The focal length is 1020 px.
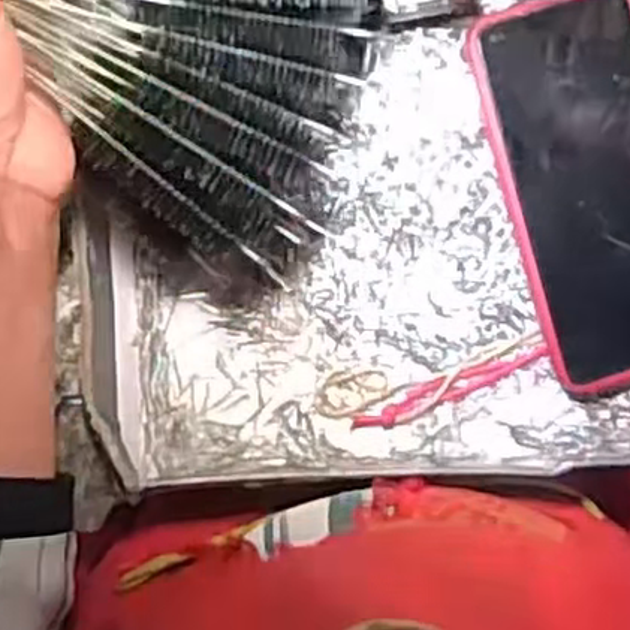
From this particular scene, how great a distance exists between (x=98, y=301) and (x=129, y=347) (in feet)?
0.085

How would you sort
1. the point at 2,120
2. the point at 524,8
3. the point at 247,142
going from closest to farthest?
the point at 2,120 → the point at 247,142 → the point at 524,8

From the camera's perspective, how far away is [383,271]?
436mm

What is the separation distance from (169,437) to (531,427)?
155mm

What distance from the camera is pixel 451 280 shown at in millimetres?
440

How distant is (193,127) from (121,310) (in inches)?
4.49

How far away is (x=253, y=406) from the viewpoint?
17.19 inches

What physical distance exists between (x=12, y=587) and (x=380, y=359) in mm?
173

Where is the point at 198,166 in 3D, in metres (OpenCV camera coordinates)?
(-0.038, -0.049, 0.343)

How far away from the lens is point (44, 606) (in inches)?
13.74

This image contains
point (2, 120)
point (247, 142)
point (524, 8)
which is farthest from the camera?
point (524, 8)

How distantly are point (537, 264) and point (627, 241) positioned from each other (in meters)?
0.040

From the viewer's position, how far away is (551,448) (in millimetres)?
440

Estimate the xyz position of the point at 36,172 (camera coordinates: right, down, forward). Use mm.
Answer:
(-84, -43, 321)

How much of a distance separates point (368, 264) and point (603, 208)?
0.102 m

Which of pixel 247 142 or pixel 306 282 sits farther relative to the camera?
pixel 306 282

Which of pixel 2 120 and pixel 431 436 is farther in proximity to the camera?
pixel 431 436

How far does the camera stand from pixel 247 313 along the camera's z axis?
0.435 meters

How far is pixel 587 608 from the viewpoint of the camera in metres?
0.327

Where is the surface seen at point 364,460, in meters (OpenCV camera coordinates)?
(0.022, 0.062, 0.439)

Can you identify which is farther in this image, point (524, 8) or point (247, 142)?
point (524, 8)

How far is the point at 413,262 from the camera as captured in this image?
43.8cm

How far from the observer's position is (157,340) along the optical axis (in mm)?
434
